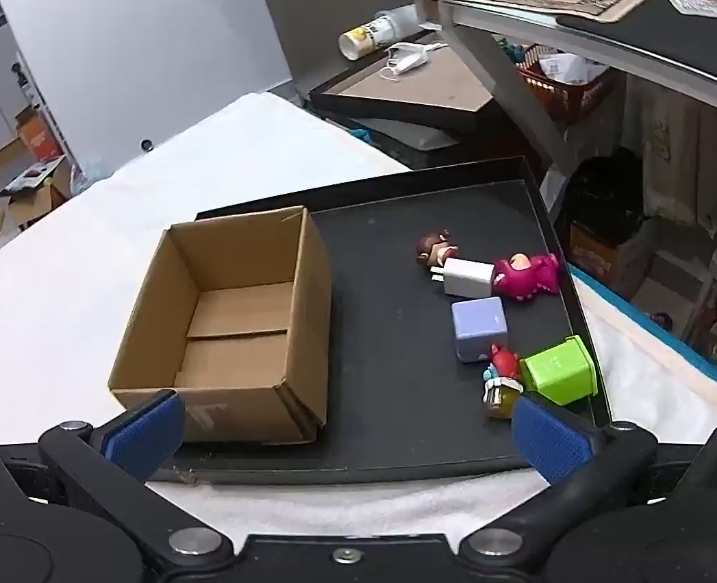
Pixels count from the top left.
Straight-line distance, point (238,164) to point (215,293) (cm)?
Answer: 28.9 cm
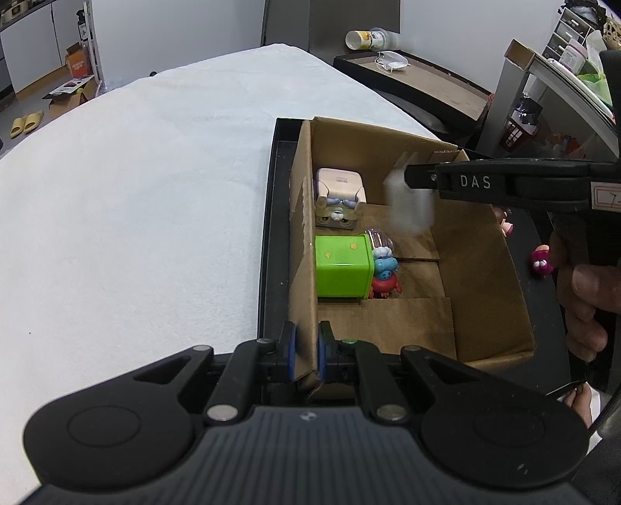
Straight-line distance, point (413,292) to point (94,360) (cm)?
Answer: 29.0 cm
